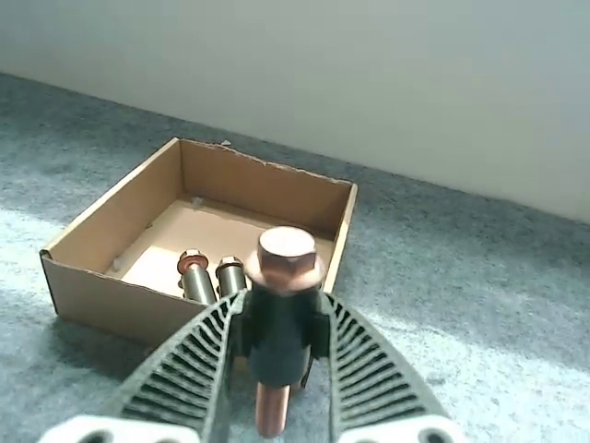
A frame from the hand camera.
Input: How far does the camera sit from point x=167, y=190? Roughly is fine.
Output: 33cm
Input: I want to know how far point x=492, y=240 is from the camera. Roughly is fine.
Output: 39cm
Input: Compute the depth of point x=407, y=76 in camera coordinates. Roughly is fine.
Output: 40cm
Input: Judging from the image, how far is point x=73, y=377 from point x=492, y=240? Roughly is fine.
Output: 35cm
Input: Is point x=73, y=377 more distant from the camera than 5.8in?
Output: yes
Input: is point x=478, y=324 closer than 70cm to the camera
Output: yes
